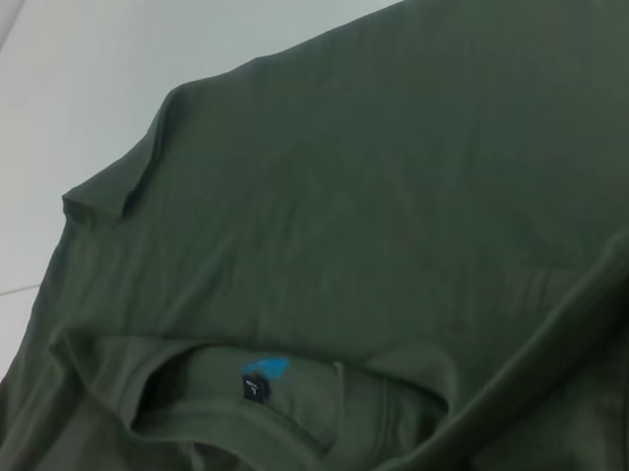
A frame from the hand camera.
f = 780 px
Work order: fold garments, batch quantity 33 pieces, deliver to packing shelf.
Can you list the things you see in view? Dark green garment, small black tag, blue patch, white surface
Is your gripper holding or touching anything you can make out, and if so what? Nothing that can be made out; no gripper is visible
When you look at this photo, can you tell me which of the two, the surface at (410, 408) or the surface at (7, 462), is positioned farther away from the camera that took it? That would be the surface at (7, 462).
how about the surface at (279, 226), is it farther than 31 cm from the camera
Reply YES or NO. YES
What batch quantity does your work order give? 33 pieces
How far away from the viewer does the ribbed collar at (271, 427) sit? Approximately 43.2 cm.
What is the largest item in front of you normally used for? Wearing as clothing
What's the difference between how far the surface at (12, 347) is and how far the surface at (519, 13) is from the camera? 17.1 cm more distance.
